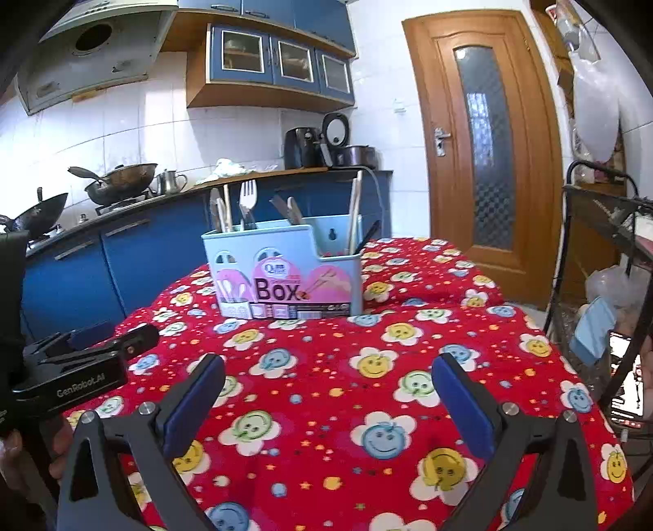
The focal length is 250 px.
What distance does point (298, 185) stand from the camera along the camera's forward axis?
3.362 ft

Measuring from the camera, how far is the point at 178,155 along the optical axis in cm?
100.7

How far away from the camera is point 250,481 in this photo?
0.352 ft

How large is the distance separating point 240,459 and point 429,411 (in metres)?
0.13

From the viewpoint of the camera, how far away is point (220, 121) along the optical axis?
1.12m

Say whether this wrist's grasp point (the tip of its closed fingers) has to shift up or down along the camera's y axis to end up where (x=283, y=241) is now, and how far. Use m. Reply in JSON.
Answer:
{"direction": "up", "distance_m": 0.081}

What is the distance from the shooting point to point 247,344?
9.47 inches

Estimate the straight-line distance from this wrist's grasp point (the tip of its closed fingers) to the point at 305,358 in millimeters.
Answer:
93

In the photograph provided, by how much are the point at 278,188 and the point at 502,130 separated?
49.56 inches

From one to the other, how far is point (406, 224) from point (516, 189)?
79.0 centimetres

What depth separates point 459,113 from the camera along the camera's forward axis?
3.456ft

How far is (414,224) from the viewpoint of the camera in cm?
158.0

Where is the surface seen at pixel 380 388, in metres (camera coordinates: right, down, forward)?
(0.040, 0.077, 0.171)

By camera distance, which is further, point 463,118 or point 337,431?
point 463,118

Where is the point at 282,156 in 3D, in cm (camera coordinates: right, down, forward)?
(-29.8, -84.1, 148.8)

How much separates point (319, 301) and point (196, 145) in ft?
4.26

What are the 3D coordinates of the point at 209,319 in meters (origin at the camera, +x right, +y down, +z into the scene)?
(-0.156, 0.047, 0.304)

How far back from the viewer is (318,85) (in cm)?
118.1

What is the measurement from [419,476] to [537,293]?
1.59m

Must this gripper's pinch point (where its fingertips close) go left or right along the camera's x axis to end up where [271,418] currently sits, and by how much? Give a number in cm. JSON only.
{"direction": "left", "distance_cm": 4.0}

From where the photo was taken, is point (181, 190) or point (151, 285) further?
point (181, 190)

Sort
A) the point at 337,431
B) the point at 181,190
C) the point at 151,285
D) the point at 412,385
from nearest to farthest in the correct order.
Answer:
the point at 337,431 < the point at 412,385 < the point at 151,285 < the point at 181,190

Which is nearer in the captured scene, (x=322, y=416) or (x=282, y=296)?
(x=322, y=416)

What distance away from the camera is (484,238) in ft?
4.17

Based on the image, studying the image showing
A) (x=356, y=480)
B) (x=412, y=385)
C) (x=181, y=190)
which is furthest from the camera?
(x=181, y=190)

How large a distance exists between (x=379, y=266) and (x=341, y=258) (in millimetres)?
162

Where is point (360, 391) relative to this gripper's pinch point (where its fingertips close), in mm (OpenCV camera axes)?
(24, 43, 43)
